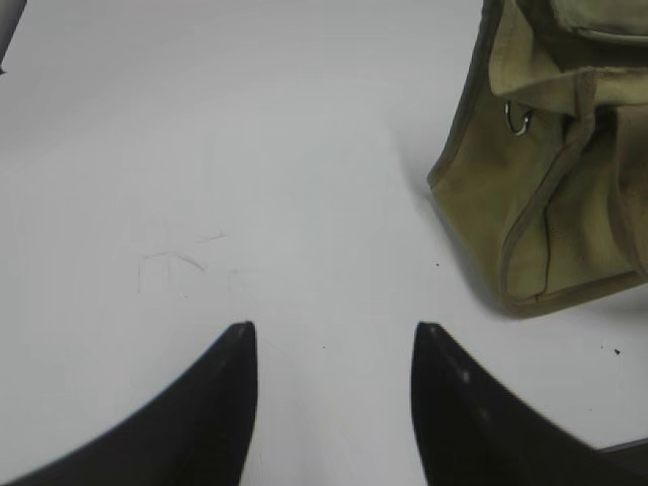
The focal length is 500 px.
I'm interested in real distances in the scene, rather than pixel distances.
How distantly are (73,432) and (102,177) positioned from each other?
26.1 centimetres

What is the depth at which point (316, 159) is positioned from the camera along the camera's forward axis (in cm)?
52.0

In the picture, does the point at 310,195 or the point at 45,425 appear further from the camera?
the point at 310,195

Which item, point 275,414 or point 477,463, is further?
point 275,414

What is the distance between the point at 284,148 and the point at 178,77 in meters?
0.200

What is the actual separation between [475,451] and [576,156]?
25.5 centimetres

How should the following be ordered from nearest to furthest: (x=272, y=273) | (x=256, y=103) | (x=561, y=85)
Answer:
(x=561, y=85) < (x=272, y=273) < (x=256, y=103)

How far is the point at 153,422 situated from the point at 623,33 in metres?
0.339

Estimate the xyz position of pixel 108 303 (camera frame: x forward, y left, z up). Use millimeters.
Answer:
(415, 178, -63)

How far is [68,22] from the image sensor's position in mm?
737

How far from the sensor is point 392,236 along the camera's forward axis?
0.449 metres

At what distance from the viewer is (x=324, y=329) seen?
0.391 m

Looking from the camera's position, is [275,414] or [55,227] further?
[55,227]

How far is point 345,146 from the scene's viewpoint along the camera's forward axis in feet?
1.745

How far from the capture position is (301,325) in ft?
1.292

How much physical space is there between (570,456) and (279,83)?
589 mm

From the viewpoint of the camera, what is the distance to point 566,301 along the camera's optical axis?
0.389 meters

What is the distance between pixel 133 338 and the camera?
1.286 ft

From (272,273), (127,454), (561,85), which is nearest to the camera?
(127,454)

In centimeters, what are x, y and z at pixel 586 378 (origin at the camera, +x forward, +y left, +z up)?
(35.8, -18.7, -10.8)

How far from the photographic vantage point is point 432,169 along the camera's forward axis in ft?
1.448

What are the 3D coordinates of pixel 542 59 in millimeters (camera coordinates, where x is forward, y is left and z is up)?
(323, -140, 108)

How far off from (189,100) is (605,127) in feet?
1.508
